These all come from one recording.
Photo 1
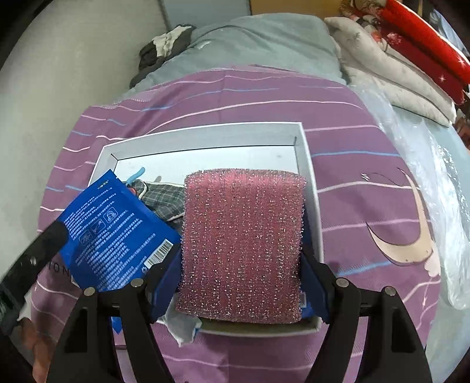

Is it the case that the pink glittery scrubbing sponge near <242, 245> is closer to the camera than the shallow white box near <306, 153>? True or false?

true

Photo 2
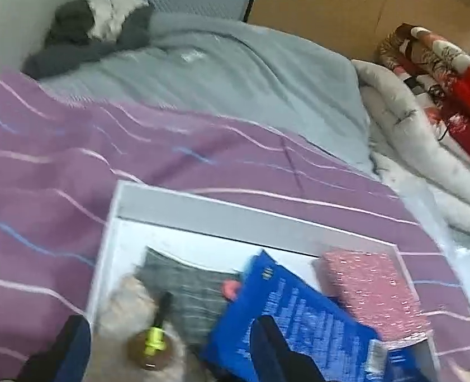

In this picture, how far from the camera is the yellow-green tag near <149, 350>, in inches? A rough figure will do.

6 inches

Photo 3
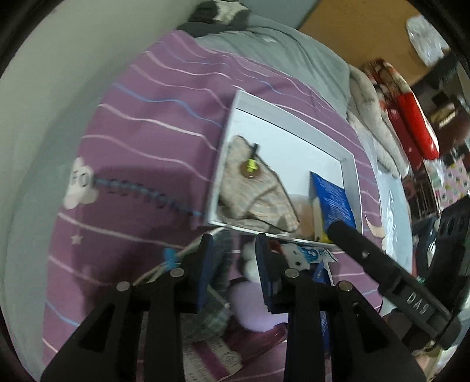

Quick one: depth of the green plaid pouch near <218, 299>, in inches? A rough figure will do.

5 inches

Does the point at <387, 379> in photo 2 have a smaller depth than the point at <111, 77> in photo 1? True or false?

true

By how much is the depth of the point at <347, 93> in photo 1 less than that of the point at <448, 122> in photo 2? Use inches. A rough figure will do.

16 inches

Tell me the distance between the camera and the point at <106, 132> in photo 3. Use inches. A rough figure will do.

6 inches

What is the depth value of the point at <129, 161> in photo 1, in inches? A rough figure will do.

9 inches

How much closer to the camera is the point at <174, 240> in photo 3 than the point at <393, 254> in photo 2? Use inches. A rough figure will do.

6 inches

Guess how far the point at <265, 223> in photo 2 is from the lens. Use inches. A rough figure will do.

11 inches

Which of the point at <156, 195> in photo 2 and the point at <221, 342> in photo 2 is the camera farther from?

the point at <156, 195> in photo 2

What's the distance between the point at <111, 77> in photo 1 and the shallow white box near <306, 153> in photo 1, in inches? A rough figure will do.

27 inches

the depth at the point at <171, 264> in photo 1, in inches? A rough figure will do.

3 inches

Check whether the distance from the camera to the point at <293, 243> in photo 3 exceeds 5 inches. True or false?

true

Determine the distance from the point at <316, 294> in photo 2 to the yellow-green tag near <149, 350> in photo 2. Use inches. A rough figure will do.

5 inches

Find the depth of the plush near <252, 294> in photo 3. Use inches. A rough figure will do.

6 inches

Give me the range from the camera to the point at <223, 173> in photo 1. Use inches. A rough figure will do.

4 inches

